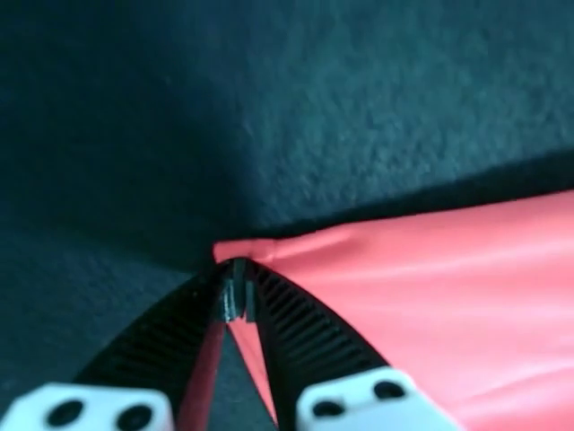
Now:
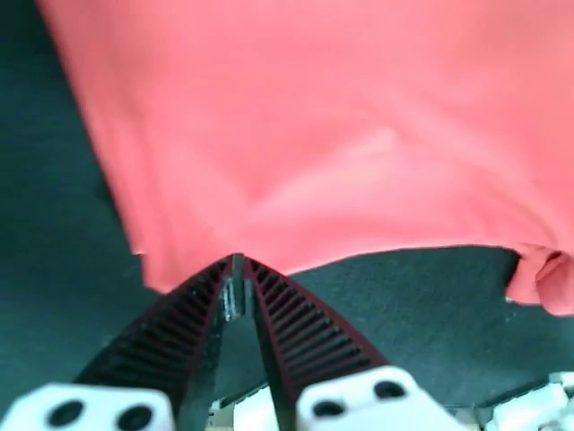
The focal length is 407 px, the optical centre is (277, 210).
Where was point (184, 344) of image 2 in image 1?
on the gripper
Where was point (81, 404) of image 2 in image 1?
on the gripper
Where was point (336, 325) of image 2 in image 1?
on the gripper
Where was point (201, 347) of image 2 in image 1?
on the gripper
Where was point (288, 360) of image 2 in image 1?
on the gripper
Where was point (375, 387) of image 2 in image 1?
on the gripper
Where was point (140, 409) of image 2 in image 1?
on the gripper
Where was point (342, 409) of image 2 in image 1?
on the gripper
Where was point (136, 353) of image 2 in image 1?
on the gripper
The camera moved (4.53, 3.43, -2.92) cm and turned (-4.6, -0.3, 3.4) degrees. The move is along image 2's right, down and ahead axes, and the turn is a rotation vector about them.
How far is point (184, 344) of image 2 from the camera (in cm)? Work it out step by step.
Same point in image 1: it moves with the camera, so can't triangulate
Depth by eye ≈ 9.0 cm
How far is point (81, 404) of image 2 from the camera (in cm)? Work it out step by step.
Same point in image 1: it moves with the camera, so can't triangulate
Depth by eye ≈ 7.1 cm
